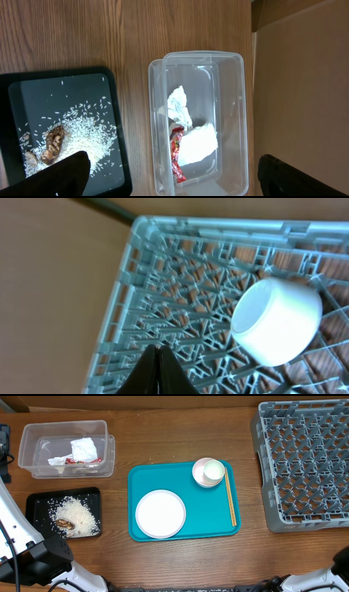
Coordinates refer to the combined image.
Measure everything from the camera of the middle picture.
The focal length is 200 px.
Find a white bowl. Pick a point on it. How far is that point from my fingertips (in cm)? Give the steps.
Where the fingertips would meet: pixel (157, 355), depth ≈ 9.5 cm
White bowl: pixel (276, 320), depth ≈ 21.8 cm
Forward = object depth − fingertip depth = 21.8 − 9.5 = 12.3 cm
Right of the fingertips ≈ 13.1 cm
Down from the fingertips ≈ 0.7 cm
Straight-line distance = √(forward² + right² + down²) = √(12.3² + 13.1² + 0.7²) = 18.0 cm
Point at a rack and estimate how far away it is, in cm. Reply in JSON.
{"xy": [165, 296], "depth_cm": 48.8}
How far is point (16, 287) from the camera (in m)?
0.410
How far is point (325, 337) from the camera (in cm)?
27.5
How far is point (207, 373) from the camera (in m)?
0.379
